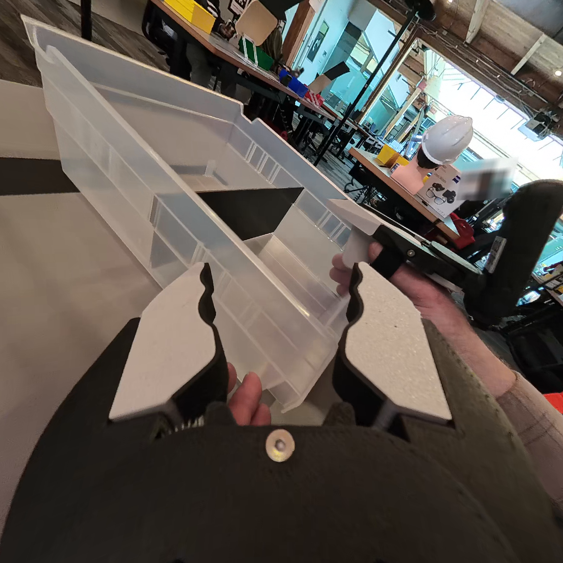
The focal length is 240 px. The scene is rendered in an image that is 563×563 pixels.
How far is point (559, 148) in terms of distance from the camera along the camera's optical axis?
194.46 inches

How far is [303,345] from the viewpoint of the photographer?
12.9 centimetres

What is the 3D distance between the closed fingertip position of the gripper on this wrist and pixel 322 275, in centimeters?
18.3

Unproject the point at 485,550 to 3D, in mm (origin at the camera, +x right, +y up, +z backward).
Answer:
(32, -42, -37)

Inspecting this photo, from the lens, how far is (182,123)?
0.27 metres

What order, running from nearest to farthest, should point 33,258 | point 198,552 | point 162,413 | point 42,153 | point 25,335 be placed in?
point 198,552 < point 162,413 < point 25,335 < point 33,258 < point 42,153

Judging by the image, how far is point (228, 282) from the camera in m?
0.14

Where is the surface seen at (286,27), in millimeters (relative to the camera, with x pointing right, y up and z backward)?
(91, 4244, -3950)

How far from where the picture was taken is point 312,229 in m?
0.31

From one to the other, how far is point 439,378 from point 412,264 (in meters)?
0.17

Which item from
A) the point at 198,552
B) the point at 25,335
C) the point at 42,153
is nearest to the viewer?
the point at 198,552

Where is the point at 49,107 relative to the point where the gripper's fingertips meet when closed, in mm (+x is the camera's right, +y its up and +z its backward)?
(-179, 124, -40)

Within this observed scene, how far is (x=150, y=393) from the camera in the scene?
0.205ft

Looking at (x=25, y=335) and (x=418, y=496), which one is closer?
(x=418, y=496)

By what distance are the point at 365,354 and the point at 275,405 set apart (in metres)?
0.13

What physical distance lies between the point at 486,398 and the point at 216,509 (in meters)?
0.07

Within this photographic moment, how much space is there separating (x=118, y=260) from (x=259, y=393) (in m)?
0.15

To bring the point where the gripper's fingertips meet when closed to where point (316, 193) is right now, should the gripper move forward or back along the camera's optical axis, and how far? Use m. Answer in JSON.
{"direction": "forward", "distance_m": 0.150}

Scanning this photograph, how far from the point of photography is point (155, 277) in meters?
0.19

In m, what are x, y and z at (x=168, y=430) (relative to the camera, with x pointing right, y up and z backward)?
(-0.030, -0.039, -0.062)

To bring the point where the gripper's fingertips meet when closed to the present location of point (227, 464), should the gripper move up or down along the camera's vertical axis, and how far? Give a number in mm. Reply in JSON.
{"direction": "down", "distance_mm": 46}

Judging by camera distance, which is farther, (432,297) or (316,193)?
(316,193)

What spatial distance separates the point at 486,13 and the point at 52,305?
7513 millimetres

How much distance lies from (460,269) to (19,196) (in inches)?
14.19

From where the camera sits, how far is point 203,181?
1.083 feet

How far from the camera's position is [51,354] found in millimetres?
132
